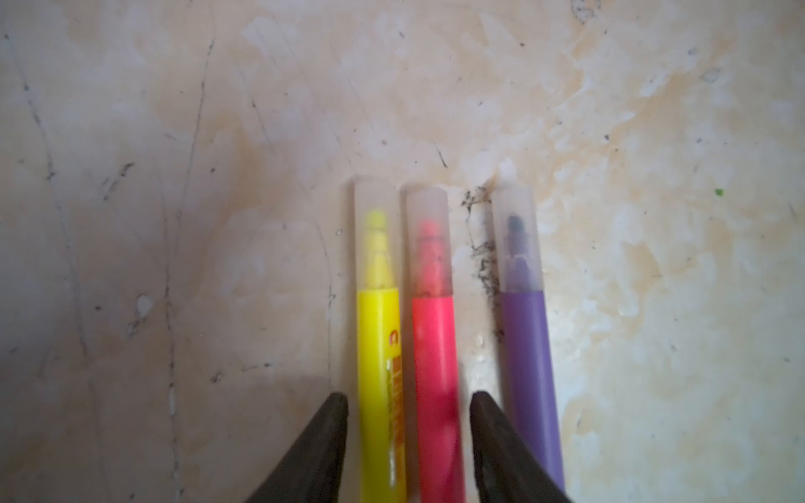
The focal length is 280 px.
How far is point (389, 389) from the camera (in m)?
0.09
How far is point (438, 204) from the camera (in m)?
0.11
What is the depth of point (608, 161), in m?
0.12
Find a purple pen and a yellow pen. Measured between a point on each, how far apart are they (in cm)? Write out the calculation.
Purple pen: pixel (526, 341), depth ~ 9.7 cm
Yellow pen: pixel (375, 194), depth ~ 10.9 cm
Offset across the image ~ 7.2 cm
Depth offset = 10.9 - 9.7 = 1.2 cm
Total distance = sqrt(offset across the image**2 + depth offset**2) = sqrt(7.2**2 + 1.2**2) = 7.3 cm
